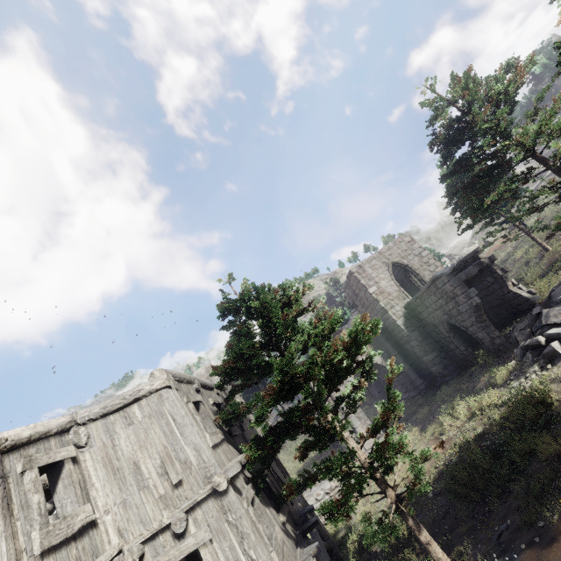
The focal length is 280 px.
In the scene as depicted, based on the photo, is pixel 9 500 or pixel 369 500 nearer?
pixel 9 500

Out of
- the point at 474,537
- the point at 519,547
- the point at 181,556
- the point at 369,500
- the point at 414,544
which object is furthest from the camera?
the point at 369,500

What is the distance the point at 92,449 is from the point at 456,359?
19.5 m

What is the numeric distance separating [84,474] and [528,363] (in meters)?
15.4

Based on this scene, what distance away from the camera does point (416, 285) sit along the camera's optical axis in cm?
2491

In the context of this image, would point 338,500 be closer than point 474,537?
Yes

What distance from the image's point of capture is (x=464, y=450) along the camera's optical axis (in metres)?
10.6

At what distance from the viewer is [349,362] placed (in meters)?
9.40

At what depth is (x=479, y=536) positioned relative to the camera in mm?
7379

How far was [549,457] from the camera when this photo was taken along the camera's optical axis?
711 centimetres

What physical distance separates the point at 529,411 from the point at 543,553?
450cm

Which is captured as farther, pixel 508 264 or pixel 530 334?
pixel 508 264

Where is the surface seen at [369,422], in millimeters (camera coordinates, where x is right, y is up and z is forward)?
(6086, -9744, 19188)

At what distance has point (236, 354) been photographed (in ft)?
27.0

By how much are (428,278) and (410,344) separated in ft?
17.1

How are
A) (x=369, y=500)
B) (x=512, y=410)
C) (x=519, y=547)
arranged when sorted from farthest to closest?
(x=369, y=500), (x=512, y=410), (x=519, y=547)

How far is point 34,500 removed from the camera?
472 centimetres

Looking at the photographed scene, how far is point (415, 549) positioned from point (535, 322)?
1079 centimetres

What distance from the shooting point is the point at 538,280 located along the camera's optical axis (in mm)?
16109

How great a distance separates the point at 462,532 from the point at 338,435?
14.9ft

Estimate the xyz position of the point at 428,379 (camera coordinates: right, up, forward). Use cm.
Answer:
(1074, -723, 2039)

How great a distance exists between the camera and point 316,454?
86.2 feet

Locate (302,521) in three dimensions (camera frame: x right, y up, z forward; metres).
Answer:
(0.76, -8.19, 9.55)
